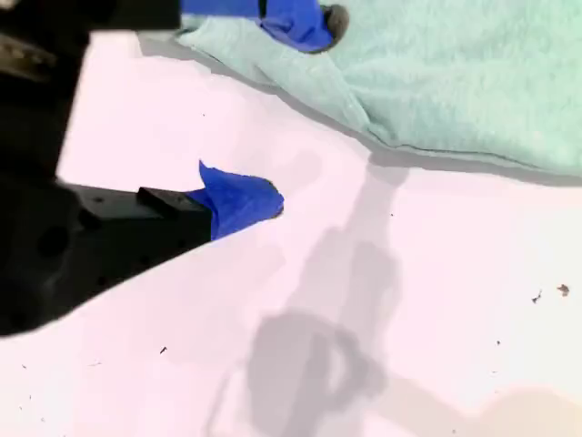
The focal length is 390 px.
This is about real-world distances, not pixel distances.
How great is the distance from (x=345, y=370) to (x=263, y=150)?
13.0cm

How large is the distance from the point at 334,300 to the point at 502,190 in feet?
0.267

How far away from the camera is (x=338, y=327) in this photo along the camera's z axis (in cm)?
16.1

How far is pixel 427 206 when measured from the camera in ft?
0.518

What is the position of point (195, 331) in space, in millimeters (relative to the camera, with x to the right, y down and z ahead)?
(-59, 68, 202)

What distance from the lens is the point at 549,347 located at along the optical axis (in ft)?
0.406

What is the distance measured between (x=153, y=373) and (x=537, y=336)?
181mm

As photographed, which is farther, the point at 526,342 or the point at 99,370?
the point at 99,370

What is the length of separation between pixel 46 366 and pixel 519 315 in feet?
0.909

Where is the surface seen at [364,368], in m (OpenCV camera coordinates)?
(0.020, 0.066, 0.151)

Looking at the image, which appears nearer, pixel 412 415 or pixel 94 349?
pixel 412 415

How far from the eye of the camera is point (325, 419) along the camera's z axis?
0.154m

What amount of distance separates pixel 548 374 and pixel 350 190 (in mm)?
102

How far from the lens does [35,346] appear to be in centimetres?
26.9

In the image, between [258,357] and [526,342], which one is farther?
[258,357]

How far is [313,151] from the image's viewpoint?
19.9 cm

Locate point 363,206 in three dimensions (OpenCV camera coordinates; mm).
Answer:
(23, -2, 173)

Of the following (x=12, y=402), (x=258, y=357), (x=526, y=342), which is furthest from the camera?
(x=12, y=402)

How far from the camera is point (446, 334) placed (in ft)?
0.459

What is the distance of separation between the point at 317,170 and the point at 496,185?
81mm

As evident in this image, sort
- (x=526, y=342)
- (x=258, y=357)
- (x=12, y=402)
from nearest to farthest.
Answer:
(x=526, y=342) < (x=258, y=357) < (x=12, y=402)

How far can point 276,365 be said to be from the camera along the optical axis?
17.2cm

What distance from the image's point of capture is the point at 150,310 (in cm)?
22.3
